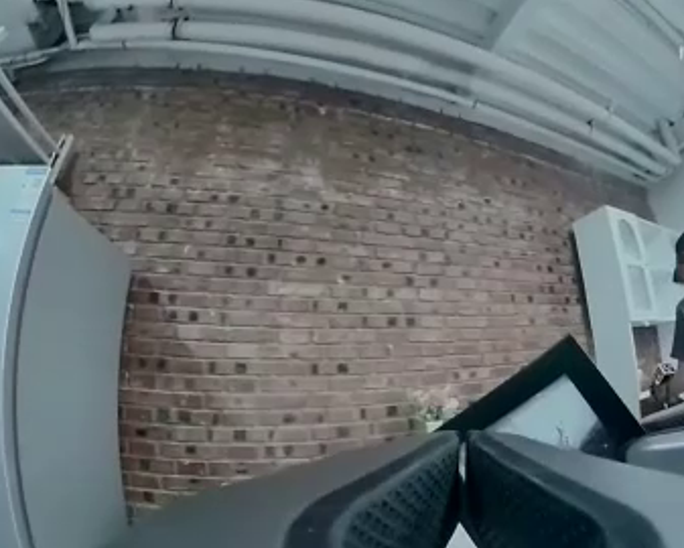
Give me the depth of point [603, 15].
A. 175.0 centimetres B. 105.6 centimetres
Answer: B
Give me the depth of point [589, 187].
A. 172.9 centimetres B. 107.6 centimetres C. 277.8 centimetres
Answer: A
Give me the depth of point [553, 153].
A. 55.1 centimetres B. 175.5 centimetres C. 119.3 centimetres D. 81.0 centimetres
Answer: B
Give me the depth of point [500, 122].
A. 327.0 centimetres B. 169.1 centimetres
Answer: B
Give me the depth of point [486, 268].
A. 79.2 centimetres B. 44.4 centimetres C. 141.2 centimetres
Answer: C
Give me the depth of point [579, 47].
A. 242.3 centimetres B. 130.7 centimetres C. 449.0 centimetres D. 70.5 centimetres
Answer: B
